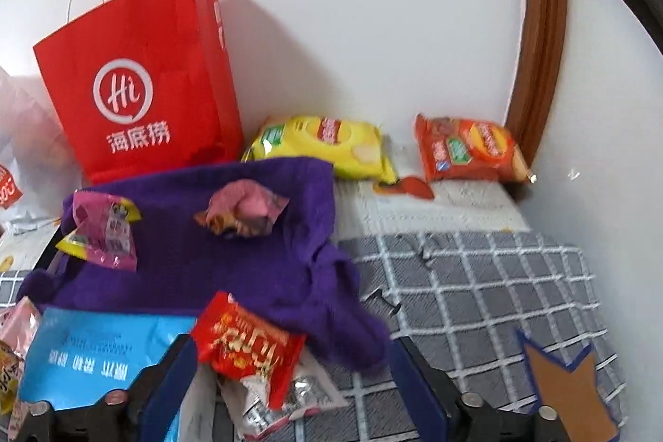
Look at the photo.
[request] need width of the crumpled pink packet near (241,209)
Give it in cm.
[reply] The real-world width of the crumpled pink packet near (241,209) is close to 6.3 cm.
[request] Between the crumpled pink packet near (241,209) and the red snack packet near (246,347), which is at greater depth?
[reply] Between the crumpled pink packet near (241,209) and the red snack packet near (246,347), the greater distance from the camera belongs to the crumpled pink packet.
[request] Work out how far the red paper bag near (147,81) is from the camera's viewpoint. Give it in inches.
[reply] Seen from the camera, the red paper bag near (147,81) lies at a depth of 9.6 in.
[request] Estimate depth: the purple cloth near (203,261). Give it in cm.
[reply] The distance from the camera to the purple cloth near (203,261) is 27.0 cm.
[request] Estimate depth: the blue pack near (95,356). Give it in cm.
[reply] The blue pack near (95,356) has a depth from the camera of 14.8 cm.
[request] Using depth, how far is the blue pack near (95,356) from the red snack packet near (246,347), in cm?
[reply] Straight-line distance, the blue pack near (95,356) to the red snack packet near (246,347): 10.2 cm.
